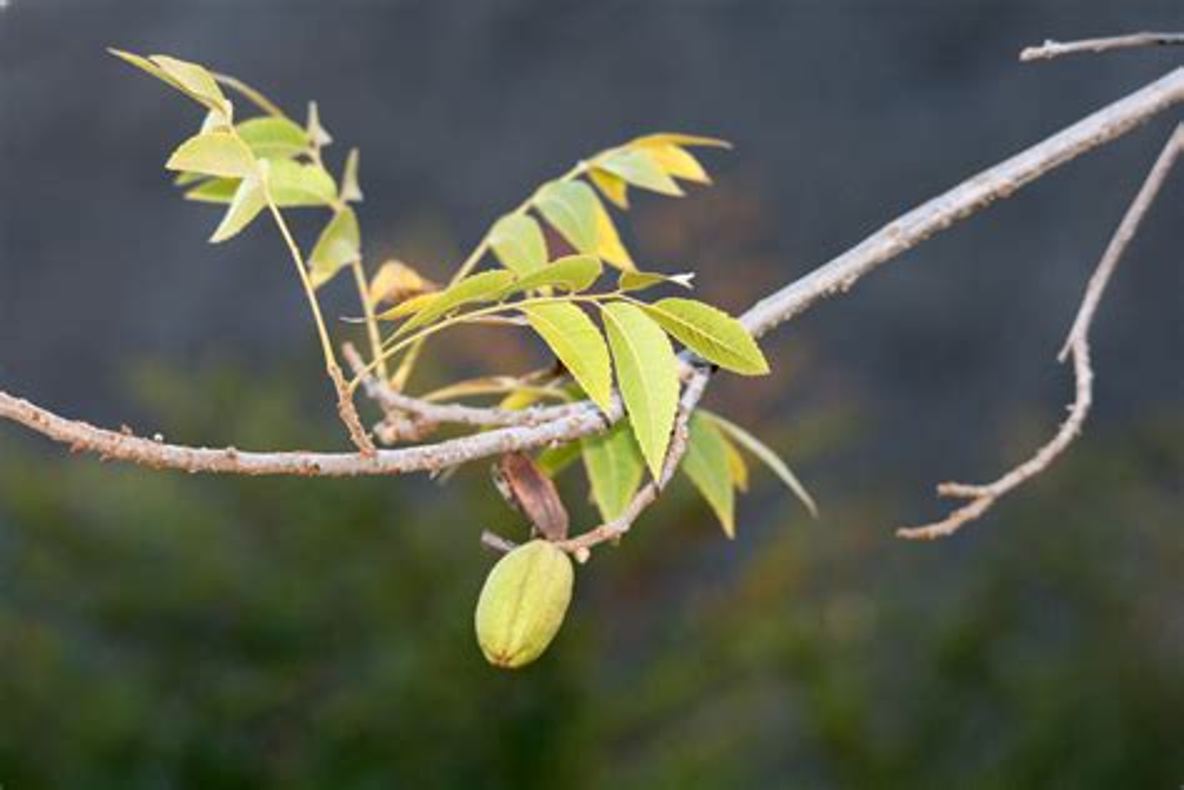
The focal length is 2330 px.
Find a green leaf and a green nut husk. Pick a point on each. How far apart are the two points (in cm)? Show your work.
Green leaf: pixel (645, 378), depth ≈ 68.0 cm
Green nut husk: pixel (523, 603), depth ≈ 70.1 cm
Offset in the image plane ≈ 7.7 cm
Depth offset = 70.1 − 68.0 = 2.1 cm
Distance = √(offset in the image plane² + depth offset²) = √(7.7² + 2.1²) = 8.0 cm
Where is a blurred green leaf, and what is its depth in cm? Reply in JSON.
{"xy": [765, 458], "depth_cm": 84.9}
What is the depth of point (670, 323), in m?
0.700
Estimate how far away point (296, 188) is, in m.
0.836
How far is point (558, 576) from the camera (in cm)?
70.4
